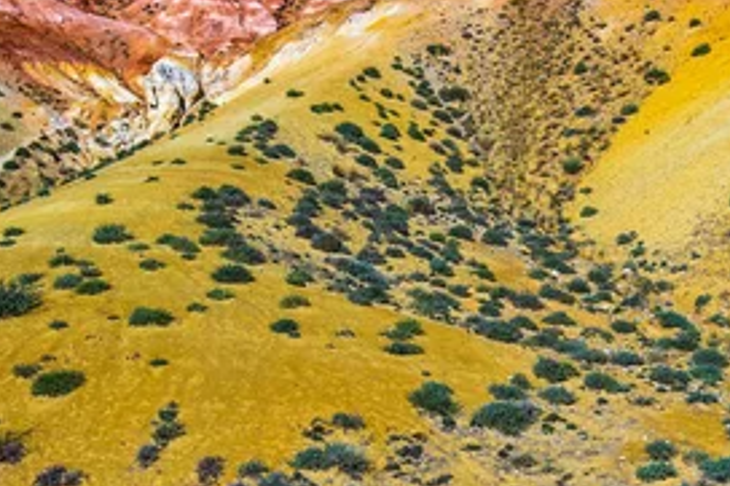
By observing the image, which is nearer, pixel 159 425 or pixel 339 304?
pixel 159 425

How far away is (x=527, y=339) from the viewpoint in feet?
121

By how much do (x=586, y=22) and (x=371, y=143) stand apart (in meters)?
24.1

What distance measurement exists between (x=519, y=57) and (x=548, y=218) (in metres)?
22.7

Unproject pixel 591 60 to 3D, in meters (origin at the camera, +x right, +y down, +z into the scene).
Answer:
(15.09, -12.13, 69.81)

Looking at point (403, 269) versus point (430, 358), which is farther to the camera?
point (403, 269)

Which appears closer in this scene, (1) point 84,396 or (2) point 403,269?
(1) point 84,396

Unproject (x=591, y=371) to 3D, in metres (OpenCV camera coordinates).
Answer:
(7.25, 4.10, 32.91)

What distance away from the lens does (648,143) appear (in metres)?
56.2

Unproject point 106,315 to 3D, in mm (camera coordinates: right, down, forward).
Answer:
(-7581, 2200, 32347)

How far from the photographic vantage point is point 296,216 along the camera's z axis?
45814 mm

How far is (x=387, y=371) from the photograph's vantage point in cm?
3076

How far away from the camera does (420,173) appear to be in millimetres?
57615

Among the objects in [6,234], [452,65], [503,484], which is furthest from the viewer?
[452,65]

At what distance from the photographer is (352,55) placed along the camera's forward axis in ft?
245

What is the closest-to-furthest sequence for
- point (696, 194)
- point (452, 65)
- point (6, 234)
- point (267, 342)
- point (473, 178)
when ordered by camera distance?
point (267, 342), point (6, 234), point (696, 194), point (473, 178), point (452, 65)

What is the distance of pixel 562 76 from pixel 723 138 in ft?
64.7

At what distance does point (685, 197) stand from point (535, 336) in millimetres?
15270

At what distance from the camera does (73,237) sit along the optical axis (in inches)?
1548

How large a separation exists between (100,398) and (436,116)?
42.1 metres

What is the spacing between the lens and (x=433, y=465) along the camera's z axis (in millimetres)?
26153

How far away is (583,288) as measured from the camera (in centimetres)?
4324

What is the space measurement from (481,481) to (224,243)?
1782 centimetres
